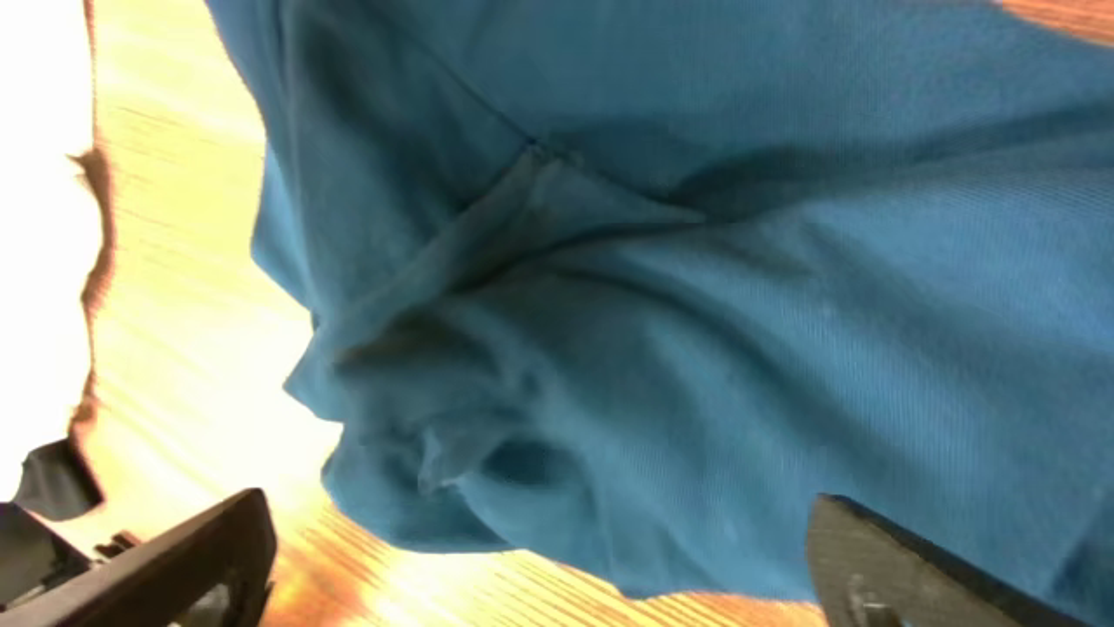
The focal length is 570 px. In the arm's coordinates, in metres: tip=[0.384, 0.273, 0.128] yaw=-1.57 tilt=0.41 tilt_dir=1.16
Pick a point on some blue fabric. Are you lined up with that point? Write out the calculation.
Blue fabric: at (686, 244)
Where the gripper would land: (685, 315)
Offset right in the picture ≈ -0.001 m
Offset up in the picture ≈ 0.027 m
Picture right, in the arm's axes = (cos(yaw), sin(yaw)) = (cos(-1.57), sin(-1.57)) = (0.001, -1.000)
Picture up, in the arm's axes = (-sin(yaw), cos(yaw)) = (1.000, 0.001)
Move = offset right × picture right + offset up × picture up = -0.001 × (0.001, -1.000) + 0.027 × (1.000, 0.001) = (0.027, 0.001) m
Target = tip + move = (0.384, 0.273) + (0.027, 0.001) = (0.411, 0.274) m
Distance to move = √(0.027² + 0.001²) = 0.027 m
Lined up (within 0.02 m)? 0.027 ≥ 0.02, so no
